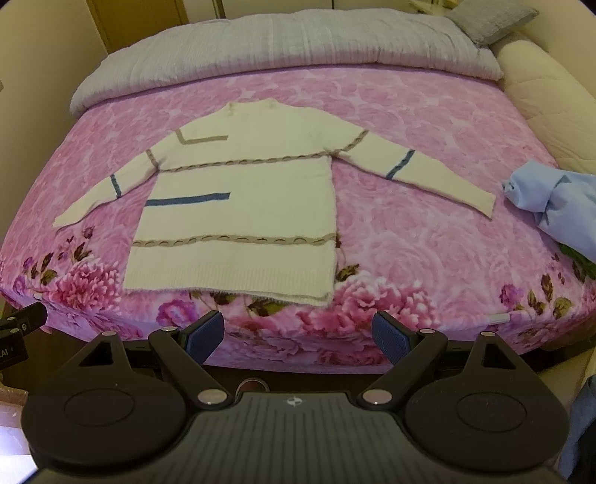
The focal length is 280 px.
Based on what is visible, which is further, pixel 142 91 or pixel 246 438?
pixel 142 91

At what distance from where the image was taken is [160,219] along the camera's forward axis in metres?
0.565

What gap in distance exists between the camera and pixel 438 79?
31.60 inches

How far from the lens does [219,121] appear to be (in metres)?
0.746

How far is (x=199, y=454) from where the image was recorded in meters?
0.039

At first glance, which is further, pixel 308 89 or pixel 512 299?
pixel 308 89

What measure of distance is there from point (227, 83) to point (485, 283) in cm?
101.2

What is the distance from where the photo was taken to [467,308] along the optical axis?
1.383ft

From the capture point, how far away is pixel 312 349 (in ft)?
1.585

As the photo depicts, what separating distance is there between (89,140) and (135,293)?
809 mm

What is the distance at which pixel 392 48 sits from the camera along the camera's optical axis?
778 mm

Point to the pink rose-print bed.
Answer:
[428, 253]

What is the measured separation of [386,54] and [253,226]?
0.848m

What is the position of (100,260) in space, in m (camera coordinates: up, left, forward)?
(-0.017, 0.462, 0.535)

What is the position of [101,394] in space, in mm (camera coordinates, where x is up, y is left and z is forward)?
(-34, 47, 48)

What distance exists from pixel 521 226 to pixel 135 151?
110.0 cm

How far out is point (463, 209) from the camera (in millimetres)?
524

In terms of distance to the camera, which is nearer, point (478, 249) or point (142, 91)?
point (478, 249)
